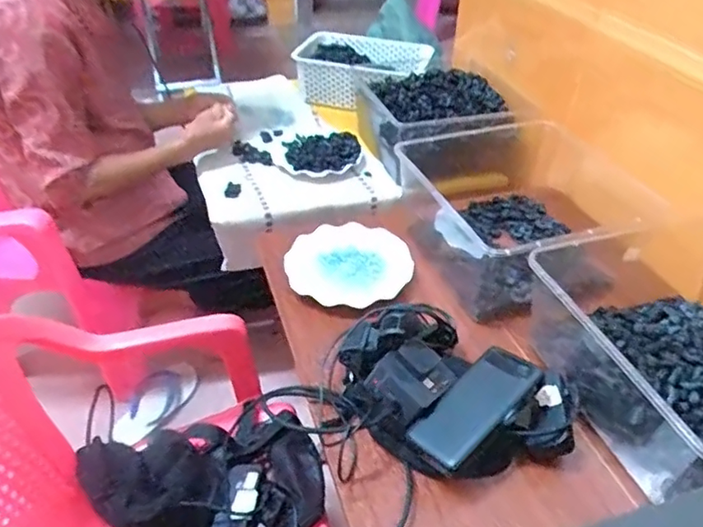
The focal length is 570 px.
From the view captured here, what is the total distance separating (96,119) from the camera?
1.005m

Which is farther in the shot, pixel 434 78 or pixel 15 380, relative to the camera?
pixel 434 78

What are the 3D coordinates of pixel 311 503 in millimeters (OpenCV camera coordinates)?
(-57, 340, 808)

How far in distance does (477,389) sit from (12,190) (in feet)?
3.446

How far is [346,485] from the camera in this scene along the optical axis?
0.604 metres

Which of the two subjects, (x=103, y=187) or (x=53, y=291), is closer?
(x=103, y=187)

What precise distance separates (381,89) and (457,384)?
82.4 centimetres

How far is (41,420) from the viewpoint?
2.486 ft

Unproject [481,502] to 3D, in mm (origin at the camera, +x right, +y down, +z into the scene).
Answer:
(135, 248, 591)

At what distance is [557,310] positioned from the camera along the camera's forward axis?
75.5 cm

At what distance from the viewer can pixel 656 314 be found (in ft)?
2.490

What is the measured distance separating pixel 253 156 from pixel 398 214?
37.8cm

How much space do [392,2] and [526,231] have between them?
138.9cm

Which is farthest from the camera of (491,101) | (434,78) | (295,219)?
(434,78)

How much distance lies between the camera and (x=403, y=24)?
1.810 meters

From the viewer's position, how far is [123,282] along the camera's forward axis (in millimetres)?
1283

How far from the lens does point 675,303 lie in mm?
780

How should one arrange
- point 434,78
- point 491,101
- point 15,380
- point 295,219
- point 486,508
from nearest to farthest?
point 486,508 < point 15,380 < point 295,219 < point 491,101 < point 434,78

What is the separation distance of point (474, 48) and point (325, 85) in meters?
0.379

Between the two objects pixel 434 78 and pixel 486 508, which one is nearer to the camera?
pixel 486 508

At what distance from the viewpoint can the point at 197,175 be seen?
3.975 ft

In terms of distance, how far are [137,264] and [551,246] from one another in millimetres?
893

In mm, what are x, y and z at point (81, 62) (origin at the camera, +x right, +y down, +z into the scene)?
(-611, -453, 1289)
